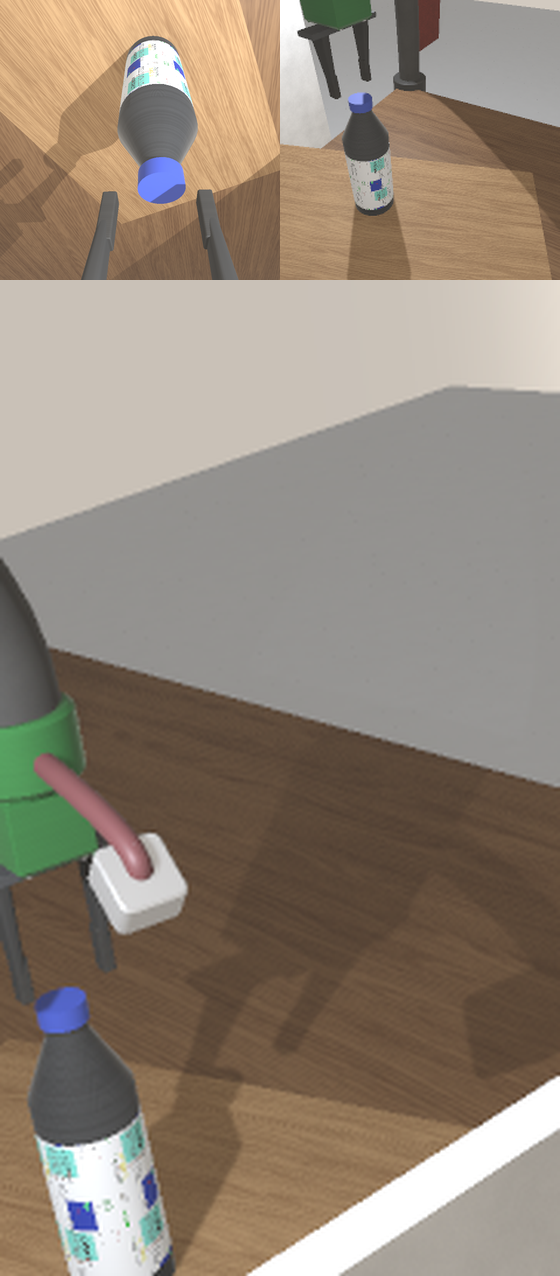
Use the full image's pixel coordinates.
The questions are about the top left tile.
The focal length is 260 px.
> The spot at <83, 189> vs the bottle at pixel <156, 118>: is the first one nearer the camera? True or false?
False.
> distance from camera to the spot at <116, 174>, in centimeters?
Close to 43.6 cm.
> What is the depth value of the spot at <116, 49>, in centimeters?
30.4 cm or so.
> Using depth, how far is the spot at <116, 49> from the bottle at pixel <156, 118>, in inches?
About 6.2 in.
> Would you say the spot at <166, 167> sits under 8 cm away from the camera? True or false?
False.
